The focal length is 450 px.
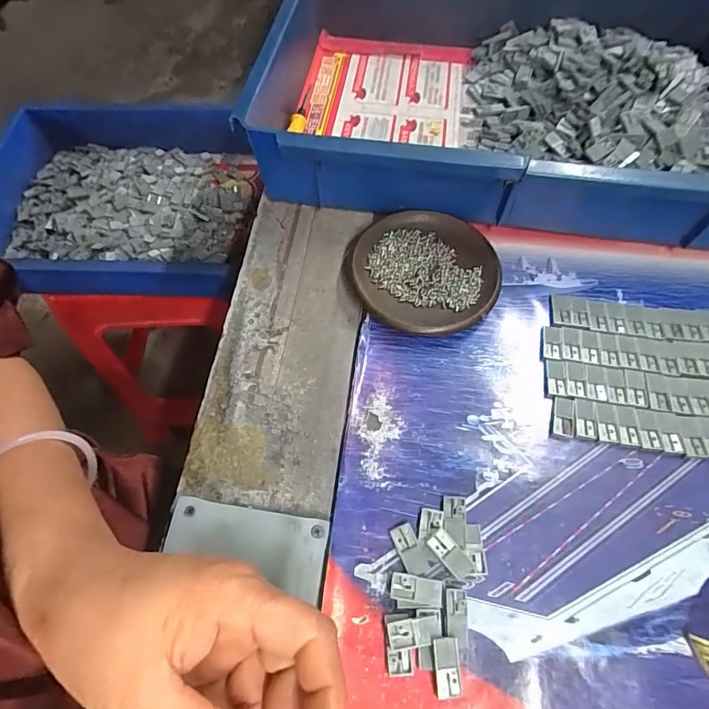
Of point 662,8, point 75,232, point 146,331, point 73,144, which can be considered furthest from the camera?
point 146,331

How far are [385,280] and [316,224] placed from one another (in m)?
0.09

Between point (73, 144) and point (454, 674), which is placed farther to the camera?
point (73, 144)

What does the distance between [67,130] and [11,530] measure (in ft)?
2.17

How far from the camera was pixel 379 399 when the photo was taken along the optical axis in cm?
31.1

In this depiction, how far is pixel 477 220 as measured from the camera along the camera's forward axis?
37.3 centimetres

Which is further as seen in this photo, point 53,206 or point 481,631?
point 53,206

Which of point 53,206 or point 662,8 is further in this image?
point 53,206

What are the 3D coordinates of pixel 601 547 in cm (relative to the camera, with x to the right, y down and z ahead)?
(14.8, 11.6, 27.0)

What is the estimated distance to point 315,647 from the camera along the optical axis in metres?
0.17

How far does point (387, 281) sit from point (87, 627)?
10.61 inches

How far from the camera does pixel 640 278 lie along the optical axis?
14.17 inches

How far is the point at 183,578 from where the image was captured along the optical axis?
0.578ft

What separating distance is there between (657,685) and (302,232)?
1.229ft

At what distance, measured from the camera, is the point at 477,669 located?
9.50 inches

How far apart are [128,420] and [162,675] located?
0.71m

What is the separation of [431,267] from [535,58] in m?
0.27

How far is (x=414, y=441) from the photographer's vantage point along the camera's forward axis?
0.30m

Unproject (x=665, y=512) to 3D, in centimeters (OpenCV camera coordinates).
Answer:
(19.2, 9.7, 27.8)

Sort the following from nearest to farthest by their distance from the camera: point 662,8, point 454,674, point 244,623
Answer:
point 244,623 → point 454,674 → point 662,8

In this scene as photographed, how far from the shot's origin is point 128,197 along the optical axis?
59.8cm

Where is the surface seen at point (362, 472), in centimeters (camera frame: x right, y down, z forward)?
(0.5, 7.5, 28.7)

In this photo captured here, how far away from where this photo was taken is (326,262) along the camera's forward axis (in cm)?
36.7
